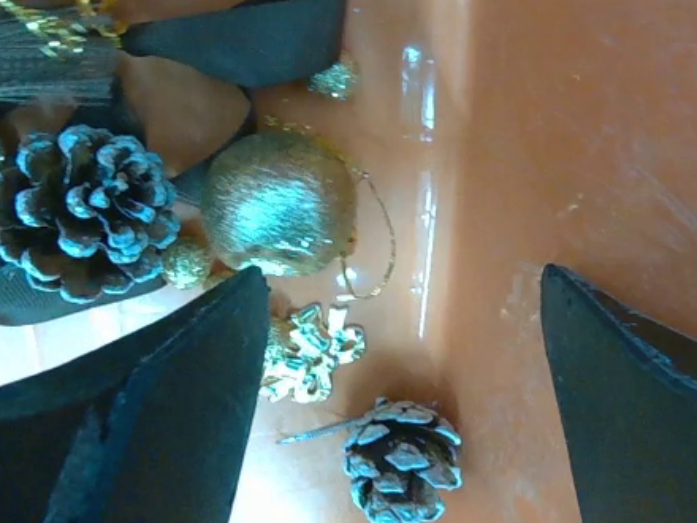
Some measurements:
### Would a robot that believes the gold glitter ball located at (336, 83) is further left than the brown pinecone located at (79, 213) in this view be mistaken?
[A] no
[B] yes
B

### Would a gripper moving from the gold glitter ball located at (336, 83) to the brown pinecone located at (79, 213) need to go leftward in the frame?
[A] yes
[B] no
A

